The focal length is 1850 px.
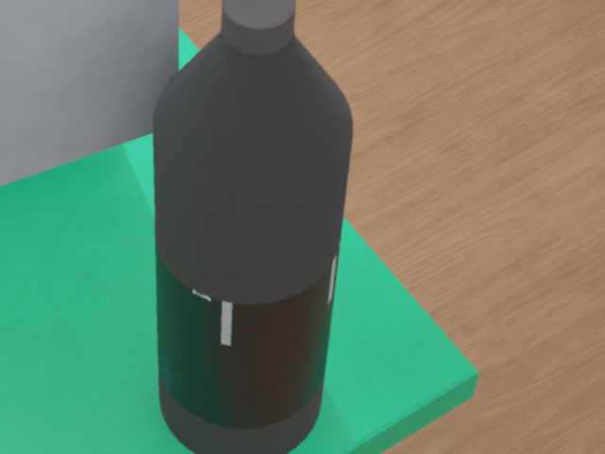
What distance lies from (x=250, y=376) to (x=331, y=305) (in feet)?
0.172

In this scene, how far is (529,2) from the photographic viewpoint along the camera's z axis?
89.00 inches

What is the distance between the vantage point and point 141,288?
3.400 ft

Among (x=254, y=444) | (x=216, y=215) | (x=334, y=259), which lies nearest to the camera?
(x=216, y=215)

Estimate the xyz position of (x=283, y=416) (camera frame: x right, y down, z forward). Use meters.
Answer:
(-0.010, 0.096, 0.943)

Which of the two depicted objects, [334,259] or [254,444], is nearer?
[334,259]

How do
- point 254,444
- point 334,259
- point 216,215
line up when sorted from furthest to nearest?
point 254,444, point 334,259, point 216,215

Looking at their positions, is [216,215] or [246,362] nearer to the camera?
[216,215]

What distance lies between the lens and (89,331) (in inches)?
40.08

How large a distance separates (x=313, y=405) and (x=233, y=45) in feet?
0.892

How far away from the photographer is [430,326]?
1.031m

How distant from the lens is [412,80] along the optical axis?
2.178 meters

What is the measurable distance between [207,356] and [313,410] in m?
0.100

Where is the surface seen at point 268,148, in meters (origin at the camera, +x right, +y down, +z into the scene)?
(-0.014, -0.033, 0.775)

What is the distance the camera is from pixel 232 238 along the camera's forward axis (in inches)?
31.79

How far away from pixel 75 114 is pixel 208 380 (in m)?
0.161

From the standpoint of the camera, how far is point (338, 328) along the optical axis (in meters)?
1.027

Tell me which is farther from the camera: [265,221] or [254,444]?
[254,444]

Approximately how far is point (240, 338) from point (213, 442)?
10.5cm

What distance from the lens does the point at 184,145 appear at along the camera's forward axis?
78.6 centimetres

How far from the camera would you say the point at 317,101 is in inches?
30.80

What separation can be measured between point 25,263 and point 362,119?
3.707 feet

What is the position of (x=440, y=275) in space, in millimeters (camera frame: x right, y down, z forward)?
(150, 53, 2018)
